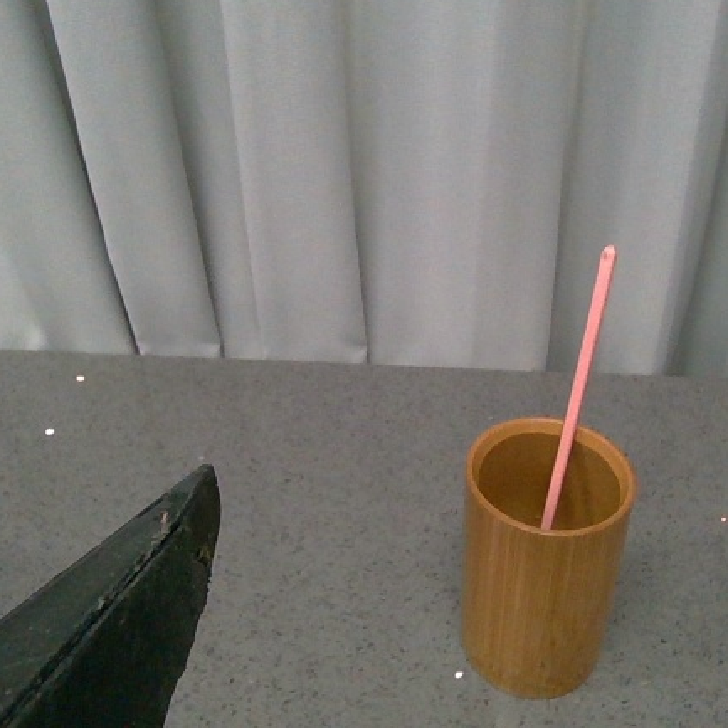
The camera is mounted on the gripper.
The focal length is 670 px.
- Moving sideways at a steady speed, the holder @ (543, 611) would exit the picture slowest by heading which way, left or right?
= left
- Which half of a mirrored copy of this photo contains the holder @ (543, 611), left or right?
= left
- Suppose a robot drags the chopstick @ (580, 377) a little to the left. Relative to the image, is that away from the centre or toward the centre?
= toward the centre
